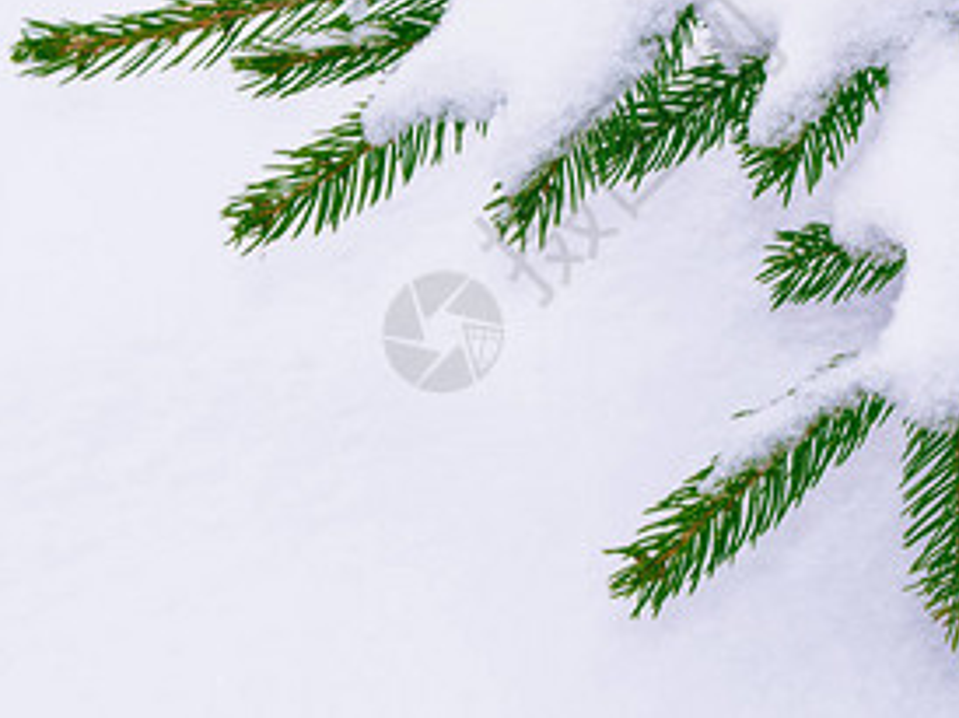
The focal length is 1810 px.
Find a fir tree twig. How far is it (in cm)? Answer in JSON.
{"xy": [736, 506], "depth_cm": 57.3}
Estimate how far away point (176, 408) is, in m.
0.85
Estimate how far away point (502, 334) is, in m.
0.85
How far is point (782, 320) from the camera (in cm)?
82.8
